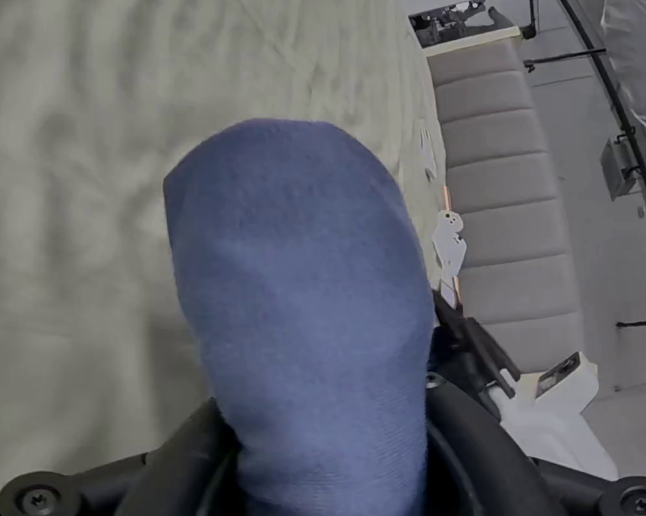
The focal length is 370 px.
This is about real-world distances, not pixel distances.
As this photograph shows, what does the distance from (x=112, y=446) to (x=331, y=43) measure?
0.411 meters

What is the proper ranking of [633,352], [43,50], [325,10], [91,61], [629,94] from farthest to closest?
[633,352] > [629,94] > [325,10] > [91,61] > [43,50]

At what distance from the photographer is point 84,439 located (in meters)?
0.110

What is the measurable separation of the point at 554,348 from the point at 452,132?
2.380 feet

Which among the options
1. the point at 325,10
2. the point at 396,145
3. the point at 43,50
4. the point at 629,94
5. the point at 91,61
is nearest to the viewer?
the point at 43,50

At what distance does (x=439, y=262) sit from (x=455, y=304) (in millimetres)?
220

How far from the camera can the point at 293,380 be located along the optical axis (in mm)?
62

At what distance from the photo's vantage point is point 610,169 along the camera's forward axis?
5495 millimetres

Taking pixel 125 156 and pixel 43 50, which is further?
pixel 125 156

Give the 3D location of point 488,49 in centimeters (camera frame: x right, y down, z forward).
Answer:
(58.8, -72.7, 107.4)

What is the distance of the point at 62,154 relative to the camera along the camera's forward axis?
0.112 meters

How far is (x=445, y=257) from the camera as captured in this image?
85.1 centimetres

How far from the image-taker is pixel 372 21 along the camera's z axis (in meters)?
0.562

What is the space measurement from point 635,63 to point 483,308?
3.792 ft

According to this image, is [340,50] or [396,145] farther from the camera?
[396,145]

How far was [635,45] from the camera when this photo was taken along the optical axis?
35.38 inches

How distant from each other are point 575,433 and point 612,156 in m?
7.619

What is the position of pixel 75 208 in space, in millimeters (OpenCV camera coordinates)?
(-93, -15, 118)

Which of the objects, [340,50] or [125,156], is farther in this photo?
[340,50]

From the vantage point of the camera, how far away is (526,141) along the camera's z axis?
3.185 feet

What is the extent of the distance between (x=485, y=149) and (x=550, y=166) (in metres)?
0.210

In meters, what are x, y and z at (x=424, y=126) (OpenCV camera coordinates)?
(0.256, -0.328, 0.864)

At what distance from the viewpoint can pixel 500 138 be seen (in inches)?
39.70
